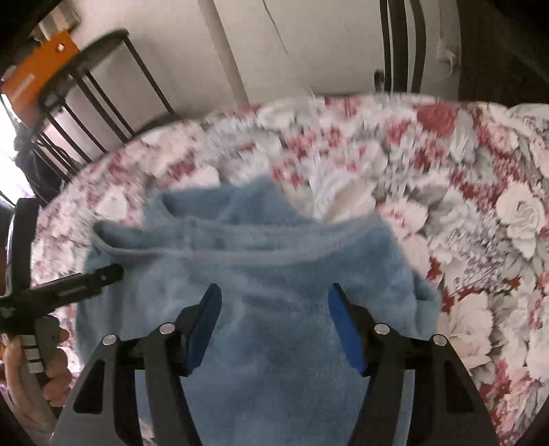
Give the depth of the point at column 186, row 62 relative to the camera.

450 millimetres.

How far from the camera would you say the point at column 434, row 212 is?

142 millimetres.

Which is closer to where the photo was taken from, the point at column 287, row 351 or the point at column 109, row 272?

The point at column 287, row 351.

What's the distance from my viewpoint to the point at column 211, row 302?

91 millimetres.

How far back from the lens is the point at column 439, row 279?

123 millimetres.

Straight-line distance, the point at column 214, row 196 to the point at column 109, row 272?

137 millimetres.

